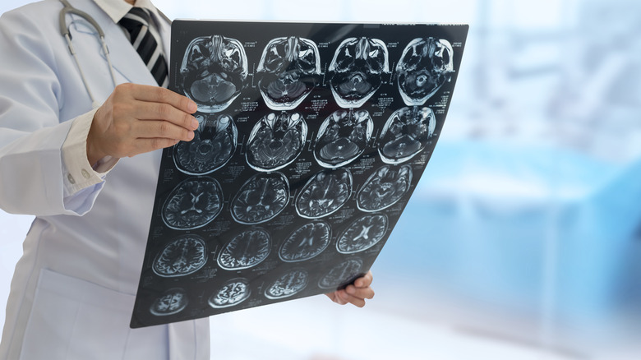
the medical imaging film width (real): 34.0 centimetres
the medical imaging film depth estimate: 108.0 centimetres
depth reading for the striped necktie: 127.6 centimetres
